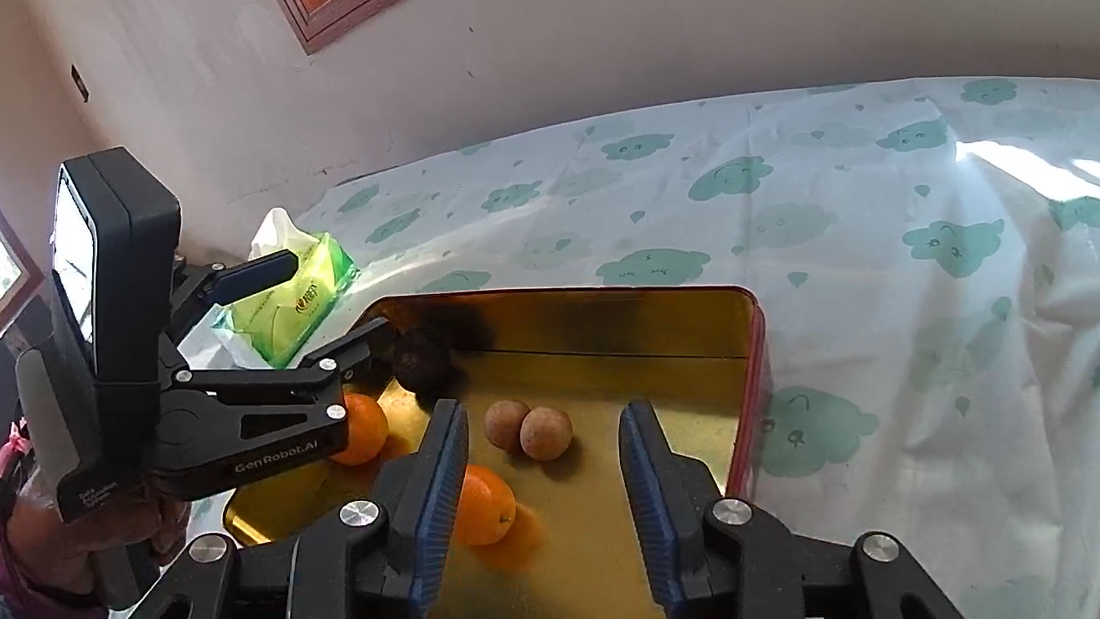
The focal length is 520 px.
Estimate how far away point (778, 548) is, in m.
0.065
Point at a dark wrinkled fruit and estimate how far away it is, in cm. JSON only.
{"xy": [424, 369], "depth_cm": 30.0}
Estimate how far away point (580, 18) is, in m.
0.586
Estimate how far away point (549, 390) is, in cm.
27.0
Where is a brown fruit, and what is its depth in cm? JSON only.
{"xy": [544, 433], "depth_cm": 22.6}
